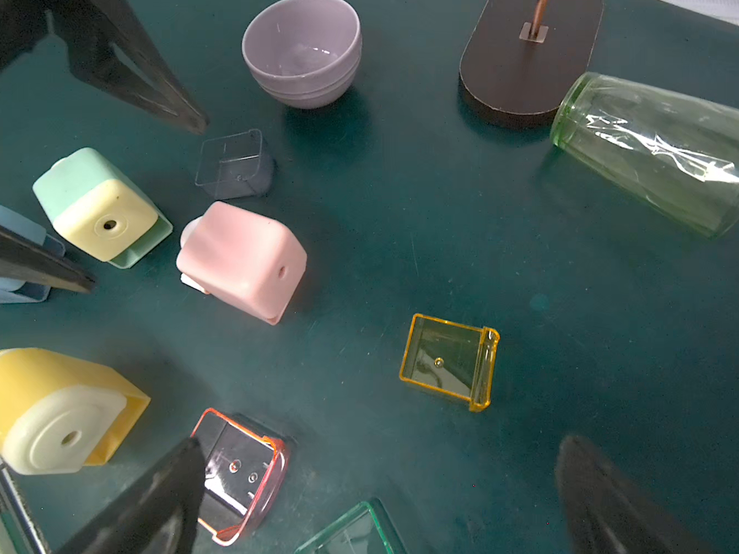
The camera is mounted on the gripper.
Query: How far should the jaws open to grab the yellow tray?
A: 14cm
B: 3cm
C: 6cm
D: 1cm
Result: C
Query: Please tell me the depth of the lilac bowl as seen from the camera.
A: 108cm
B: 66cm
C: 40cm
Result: C
